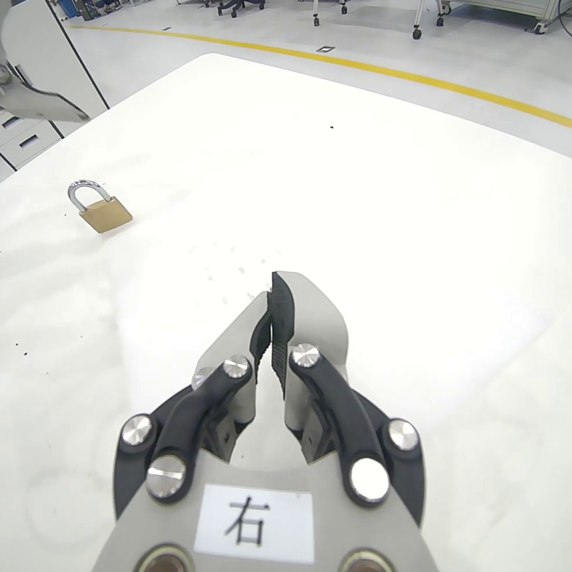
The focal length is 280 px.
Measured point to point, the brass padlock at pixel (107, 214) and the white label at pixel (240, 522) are 33 centimeters apart.
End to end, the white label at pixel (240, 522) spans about 2 centimeters.
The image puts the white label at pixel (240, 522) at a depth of 5 centimeters.
